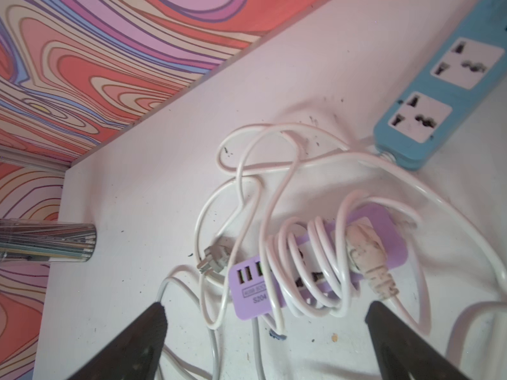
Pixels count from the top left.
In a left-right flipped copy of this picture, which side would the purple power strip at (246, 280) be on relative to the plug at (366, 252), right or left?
right
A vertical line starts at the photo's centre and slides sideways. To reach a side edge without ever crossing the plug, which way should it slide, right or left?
left
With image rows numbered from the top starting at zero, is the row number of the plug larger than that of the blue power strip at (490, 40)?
yes
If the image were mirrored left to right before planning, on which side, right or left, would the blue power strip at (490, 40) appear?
left
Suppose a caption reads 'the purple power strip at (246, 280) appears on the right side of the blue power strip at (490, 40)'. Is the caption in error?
yes
